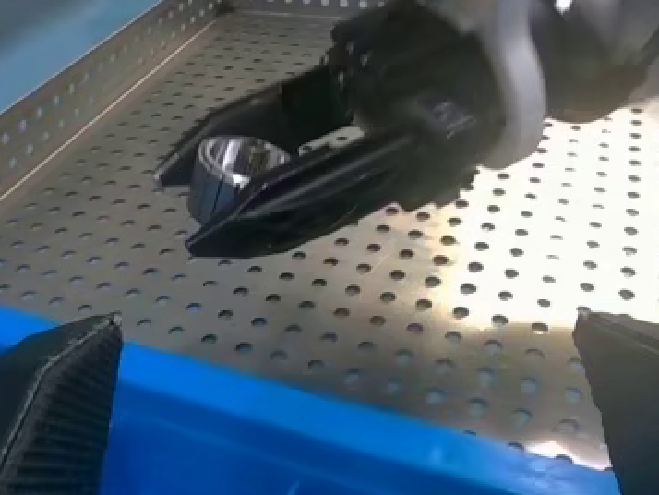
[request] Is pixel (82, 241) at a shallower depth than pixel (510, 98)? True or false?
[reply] false
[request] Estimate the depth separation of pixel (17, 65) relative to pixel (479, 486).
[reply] 36.2 centimetres
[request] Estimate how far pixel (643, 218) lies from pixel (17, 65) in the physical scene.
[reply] 44.2 centimetres
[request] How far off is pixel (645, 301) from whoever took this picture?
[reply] 30.5 centimetres
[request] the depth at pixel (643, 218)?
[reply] 35.0 centimetres
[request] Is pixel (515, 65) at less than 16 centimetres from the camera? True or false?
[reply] false
